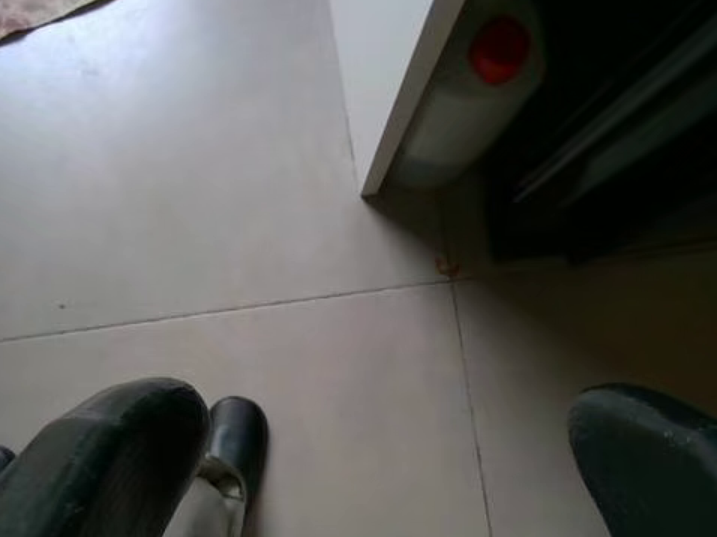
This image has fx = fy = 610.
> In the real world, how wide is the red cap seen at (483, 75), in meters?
0.046 m
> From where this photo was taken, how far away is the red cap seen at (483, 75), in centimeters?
43.5 cm
